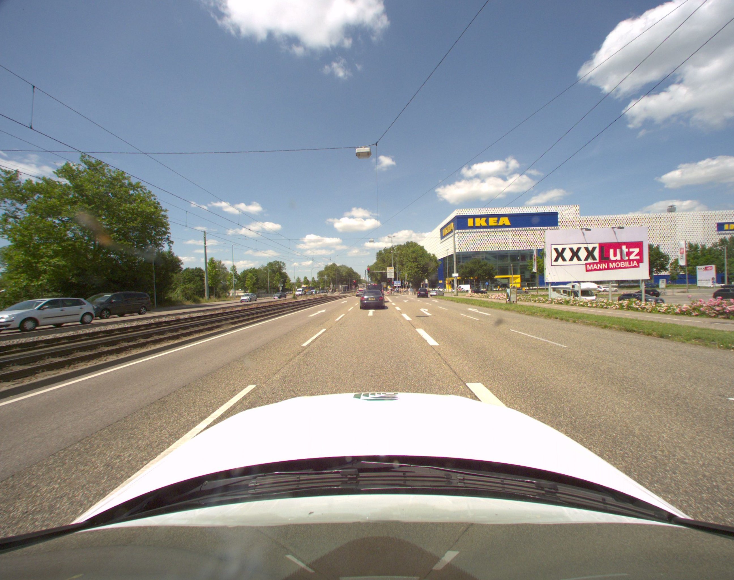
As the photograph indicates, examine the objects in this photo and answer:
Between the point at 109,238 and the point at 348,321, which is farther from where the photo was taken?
the point at 109,238

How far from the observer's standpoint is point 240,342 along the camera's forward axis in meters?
8.12

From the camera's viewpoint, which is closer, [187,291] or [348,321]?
[348,321]

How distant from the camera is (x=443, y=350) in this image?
651 centimetres

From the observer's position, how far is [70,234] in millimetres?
27415

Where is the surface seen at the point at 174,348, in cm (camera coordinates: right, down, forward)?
(-534, 161, 743)

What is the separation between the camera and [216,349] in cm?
731

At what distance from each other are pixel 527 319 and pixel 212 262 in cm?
5431

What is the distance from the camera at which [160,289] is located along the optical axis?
35327mm

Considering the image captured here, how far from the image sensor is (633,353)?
614 centimetres

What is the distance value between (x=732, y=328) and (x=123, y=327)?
2347cm

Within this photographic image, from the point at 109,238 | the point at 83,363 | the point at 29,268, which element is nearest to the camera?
the point at 83,363

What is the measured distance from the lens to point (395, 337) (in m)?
8.43

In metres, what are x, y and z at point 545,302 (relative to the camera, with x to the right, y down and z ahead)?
(14.06, 1.13, 22.26)

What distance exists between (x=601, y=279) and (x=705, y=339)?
18380mm

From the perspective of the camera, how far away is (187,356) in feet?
21.3

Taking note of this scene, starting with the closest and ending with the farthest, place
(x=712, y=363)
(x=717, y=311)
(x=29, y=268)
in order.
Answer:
(x=712, y=363)
(x=717, y=311)
(x=29, y=268)

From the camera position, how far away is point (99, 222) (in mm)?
25292

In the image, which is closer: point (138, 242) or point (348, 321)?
point (348, 321)

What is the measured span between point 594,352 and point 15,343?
1779 centimetres

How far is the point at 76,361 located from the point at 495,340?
10519 millimetres

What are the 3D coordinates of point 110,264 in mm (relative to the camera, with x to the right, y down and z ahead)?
(-25452, -2321, 26655)

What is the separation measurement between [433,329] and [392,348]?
11.4 feet
